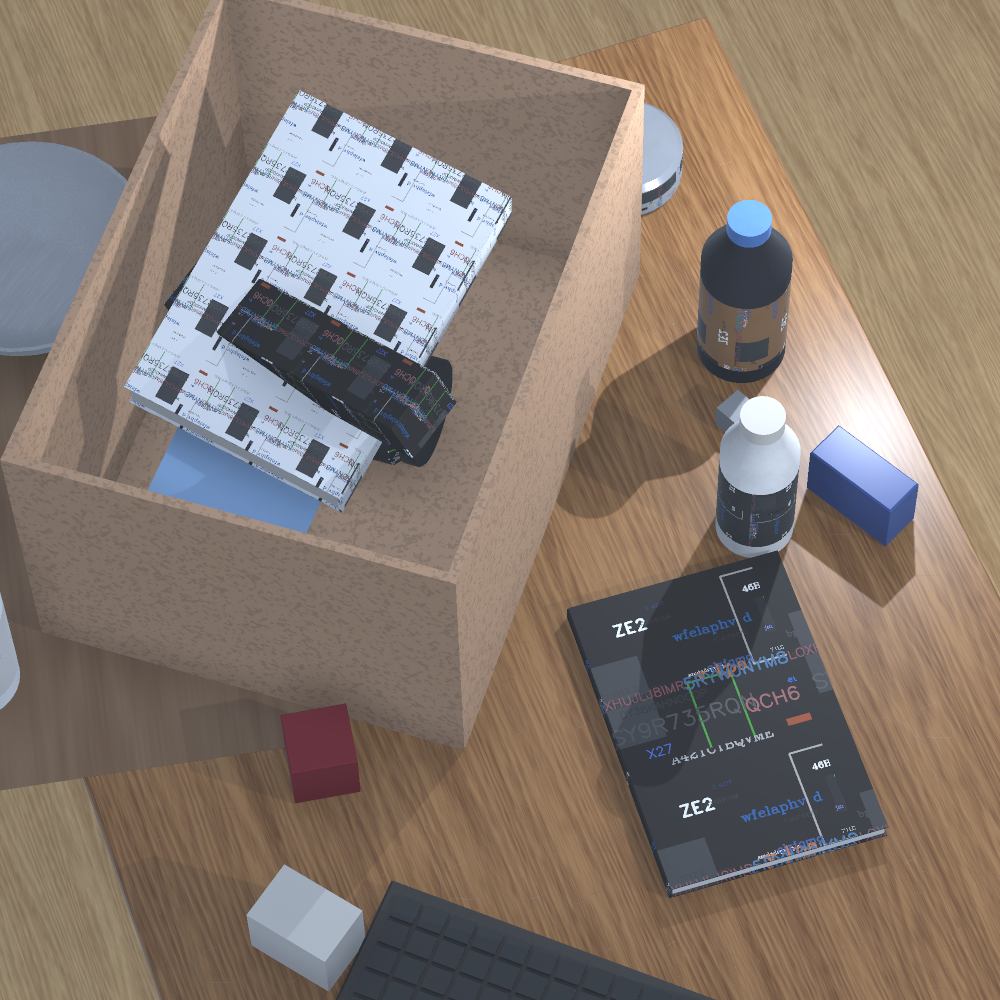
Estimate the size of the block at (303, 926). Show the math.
Physical span ≈ 7.3 cm
Opposite edges: (258, 899), (354, 956)
Span in the image = √((354 - 258)² + (956 - 899)²) = 112 px
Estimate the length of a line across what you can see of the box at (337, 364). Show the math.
Physical span ≈ 5.3 cm
Opposite edges: (316, 403), (356, 331)
Span in the image = √((356 - 316)² + (403 - 331)²) = 82 px
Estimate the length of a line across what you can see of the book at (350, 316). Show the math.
Physical span ≈ 16.2 cm
Opposite edges: (212, 238), (427, 360)
Span in the image = √((427 - 212)² + (360 - 238)²) = 247 px
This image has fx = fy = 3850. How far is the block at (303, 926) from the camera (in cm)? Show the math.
Depth = focal length · physical span / span in the image = 3850 · 7.3 / 112 = 250.9 cm
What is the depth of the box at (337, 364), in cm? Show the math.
Depth = focal length · physical span / span in the image = 3850 · 5.3 / 82 = 248.8 cm
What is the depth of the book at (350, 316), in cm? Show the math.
Depth = focal length · physical span / span in the image = 3850 · 16.2 / 247 = 252.5 cm
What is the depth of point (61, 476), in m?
2.399
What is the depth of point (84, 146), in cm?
280.4
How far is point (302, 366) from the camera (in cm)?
244.4
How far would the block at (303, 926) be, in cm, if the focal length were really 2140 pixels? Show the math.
Depth = focal length · physical span / span in the image = 2140 · 7.3 / 112 = 139.5 cm
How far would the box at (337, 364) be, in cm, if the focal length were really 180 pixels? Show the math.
Depth = focal length · physical span / span in the image = 180 · 5.3 / 82 = 11.6 cm
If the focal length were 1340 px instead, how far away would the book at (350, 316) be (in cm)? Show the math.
Depth = focal length · physical span / span in the image = 1340 · 16.2 / 247 = 87.9 cm
